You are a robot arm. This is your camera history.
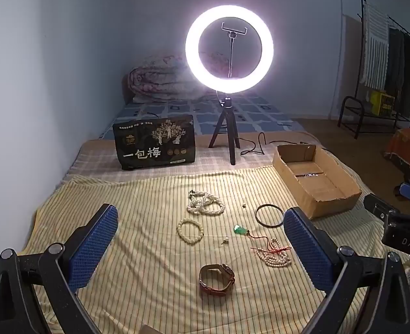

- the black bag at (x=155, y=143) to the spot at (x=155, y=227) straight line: 26 cm
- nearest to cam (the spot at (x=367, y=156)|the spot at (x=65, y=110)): The spot at (x=65, y=110)
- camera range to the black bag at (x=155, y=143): 57 cm
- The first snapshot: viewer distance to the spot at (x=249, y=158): 65 cm
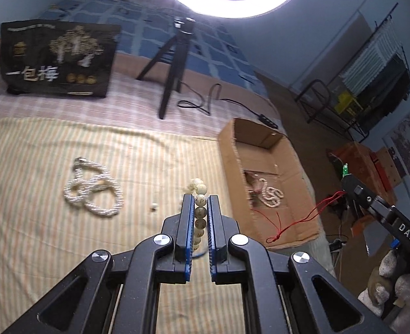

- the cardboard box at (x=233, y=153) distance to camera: 34 cm
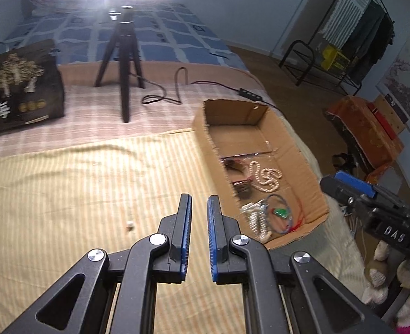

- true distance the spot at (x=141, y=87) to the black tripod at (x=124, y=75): 11 cm
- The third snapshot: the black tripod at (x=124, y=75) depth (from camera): 29 cm
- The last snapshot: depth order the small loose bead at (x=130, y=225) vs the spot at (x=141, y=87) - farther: The spot at (x=141, y=87)
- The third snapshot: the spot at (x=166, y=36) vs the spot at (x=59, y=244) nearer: The spot at (x=59, y=244)
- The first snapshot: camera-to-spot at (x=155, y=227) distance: 40 cm
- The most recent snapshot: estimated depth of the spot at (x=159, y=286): 21 cm
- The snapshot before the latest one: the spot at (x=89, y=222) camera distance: 23 cm
